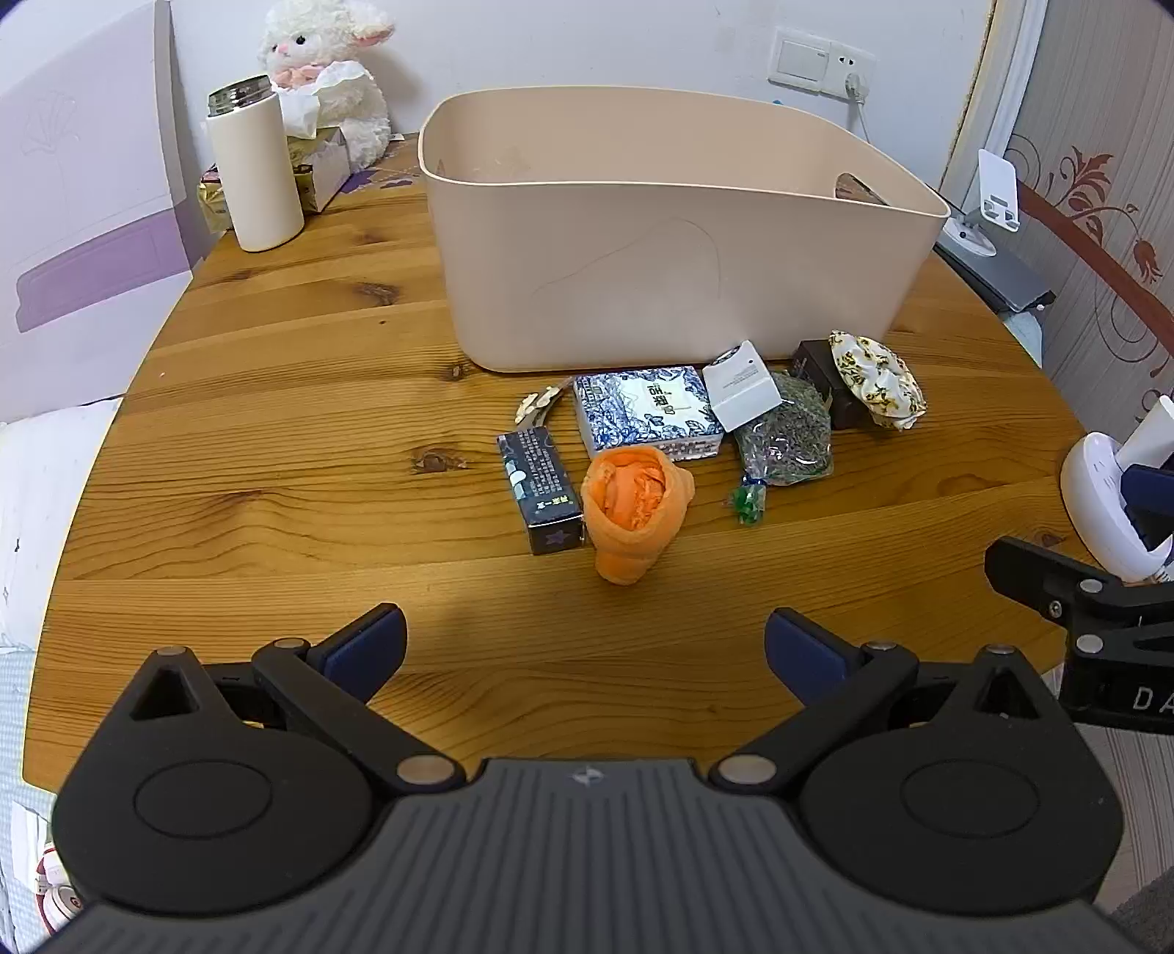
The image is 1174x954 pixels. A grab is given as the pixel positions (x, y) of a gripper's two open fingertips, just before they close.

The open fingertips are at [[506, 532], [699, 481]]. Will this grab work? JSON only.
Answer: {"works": true}

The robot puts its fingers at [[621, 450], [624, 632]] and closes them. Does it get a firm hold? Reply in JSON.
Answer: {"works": false, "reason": "blocked"}

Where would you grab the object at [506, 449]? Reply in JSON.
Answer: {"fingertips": [[502, 522], [702, 489]]}

